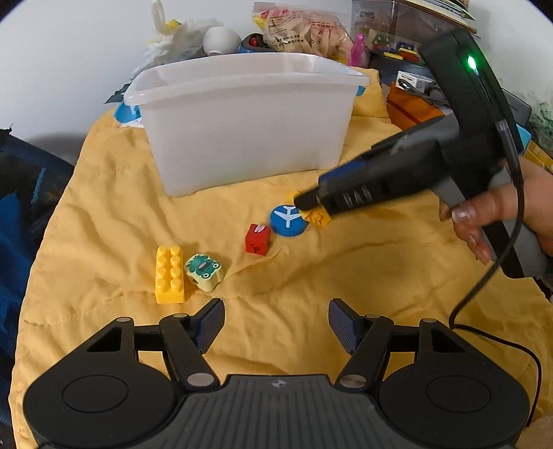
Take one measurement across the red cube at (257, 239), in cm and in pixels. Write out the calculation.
Actual size ≈ 2.7 cm
Edge pixels: (254, 254), (261, 225)
Size in the image = √((261 − 254)² + (254 − 225)²) = 30 px
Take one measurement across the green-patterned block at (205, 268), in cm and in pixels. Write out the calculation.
Actual size ≈ 2.5 cm
Edge pixels: (193, 281), (215, 260)
Size in the image = √((215 − 193)² + (281 − 260)²) = 30 px
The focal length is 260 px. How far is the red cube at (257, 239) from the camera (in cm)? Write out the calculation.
Distance from the camera = focal length × actual size ÷ size in the image = 260 × 2.7 ÷ 30 = 23.4 cm
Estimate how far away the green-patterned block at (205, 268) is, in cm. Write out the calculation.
Distance from the camera = focal length × actual size ÷ size in the image = 260 × 2.5 ÷ 30 = 21.7 cm
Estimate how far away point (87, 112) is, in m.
0.562
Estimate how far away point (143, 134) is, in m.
0.361
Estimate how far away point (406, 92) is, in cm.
41.1
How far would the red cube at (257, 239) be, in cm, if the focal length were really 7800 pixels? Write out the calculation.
Distance from the camera = focal length × actual size ÷ size in the image = 7800 × 2.7 ÷ 30 = 702.0 cm
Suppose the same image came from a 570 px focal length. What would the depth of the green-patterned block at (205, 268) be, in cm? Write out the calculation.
Distance from the camera = focal length × actual size ÷ size in the image = 570 × 2.5 ÷ 30 = 47.5 cm
